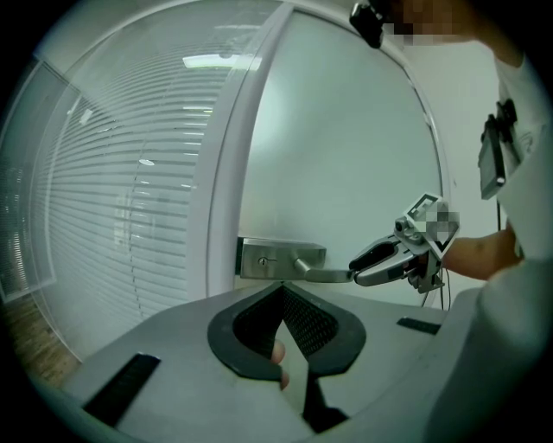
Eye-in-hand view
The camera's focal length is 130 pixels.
The spot at (324, 143) — depth? Answer in m. Answer in a sentence.
Answer: From the viewpoint of this photo, the spot at (324, 143) is 0.255 m away.
If you measured straight from the spot at (272, 105) to the spot at (192, 272) with a ruler, what would you get? Answer in m. Answer in a sentence.
Answer: The distance of the spot at (272, 105) from the spot at (192, 272) is about 0.354 m.
How much more depth does the spot at (335, 239) have than the spot at (192, 272)? Answer in m. Answer in a sentence.
Answer: With the spot at (192, 272) set to zero depth, the spot at (335, 239) sits at 0.110 m.
i need the depth for the spot at (272, 105)
Answer in m. Answer in a sentence.
Answer: The estimated depth of the spot at (272, 105) from the camera is 0.231 m.
How far back from the lens is the spot at (287, 208)? Answer in m. Answer in a sentence.
Answer: Looking through the camera, the spot at (287, 208) is about 0.253 m away.
Find the real distance, not the image one, between the spot at (295, 116) and the spot at (287, 208). Answer in m. Answer in a sentence.
Answer: The 3D distance between the spot at (295, 116) and the spot at (287, 208) comes to 0.205 m.
Need depth of the spot at (274, 289) from the camera. Answer in m. Answer in a sentence.
Answer: The photo places the spot at (274, 289) at a depth of 0.096 m.
Please verify whether the lens is less than 0.2 m from the spot at (295, 116). Reply YES or NO.
Answer: NO.
